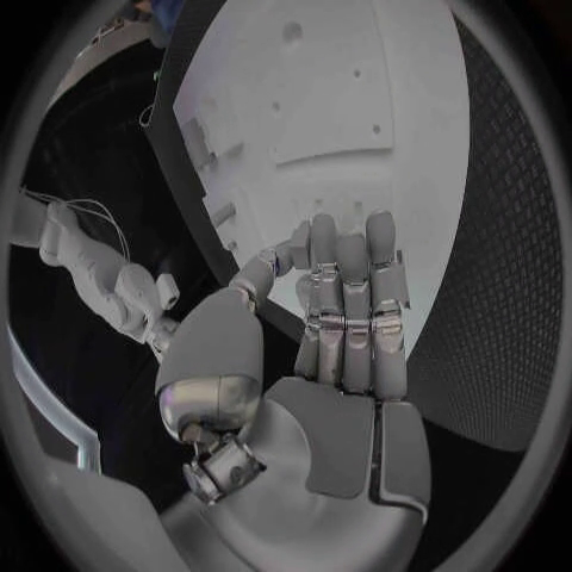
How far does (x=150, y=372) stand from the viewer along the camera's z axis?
1.026 m

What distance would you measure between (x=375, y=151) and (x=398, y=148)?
1.7cm

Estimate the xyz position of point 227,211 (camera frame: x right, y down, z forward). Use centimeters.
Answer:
(-9.1, -8.9, 22.4)

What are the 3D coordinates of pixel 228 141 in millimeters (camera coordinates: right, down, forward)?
(-70, -135, 155)

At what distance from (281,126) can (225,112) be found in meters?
0.080

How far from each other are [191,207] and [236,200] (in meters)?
0.319

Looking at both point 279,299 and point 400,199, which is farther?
point 279,299

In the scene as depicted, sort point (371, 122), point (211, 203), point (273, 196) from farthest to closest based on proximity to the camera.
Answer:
point (211, 203) > point (273, 196) > point (371, 122)

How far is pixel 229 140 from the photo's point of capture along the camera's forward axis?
15.4 centimetres

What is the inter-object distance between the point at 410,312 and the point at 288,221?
0.157m

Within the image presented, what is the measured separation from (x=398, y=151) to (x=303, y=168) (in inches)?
3.29

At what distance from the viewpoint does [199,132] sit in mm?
171

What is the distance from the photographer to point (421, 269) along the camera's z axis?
0.369ft

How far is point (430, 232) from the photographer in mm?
93

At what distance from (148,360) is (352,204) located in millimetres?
1770

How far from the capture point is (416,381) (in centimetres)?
19.4

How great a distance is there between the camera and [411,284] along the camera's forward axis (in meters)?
0.126

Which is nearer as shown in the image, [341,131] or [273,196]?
[341,131]

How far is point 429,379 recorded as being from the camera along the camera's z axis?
0.177 meters

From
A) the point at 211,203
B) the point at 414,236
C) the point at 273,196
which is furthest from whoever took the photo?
the point at 211,203

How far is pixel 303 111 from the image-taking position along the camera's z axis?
0.324 ft

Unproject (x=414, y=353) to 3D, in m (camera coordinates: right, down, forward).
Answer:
(0.169, 0.072, 0.178)
